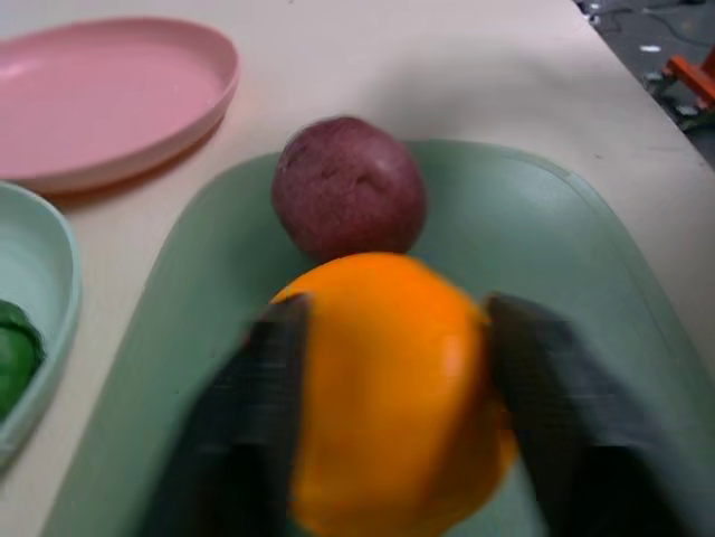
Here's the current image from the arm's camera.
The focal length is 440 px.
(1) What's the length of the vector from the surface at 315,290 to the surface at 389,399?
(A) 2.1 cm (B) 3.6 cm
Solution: (B) 3.6 cm
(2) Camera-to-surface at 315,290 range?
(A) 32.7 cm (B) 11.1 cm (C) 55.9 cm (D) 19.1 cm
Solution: (B) 11.1 cm
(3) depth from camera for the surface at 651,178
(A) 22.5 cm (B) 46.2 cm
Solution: (A) 22.5 cm
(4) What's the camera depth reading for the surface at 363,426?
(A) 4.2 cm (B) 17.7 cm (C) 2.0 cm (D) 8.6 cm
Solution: (D) 8.6 cm
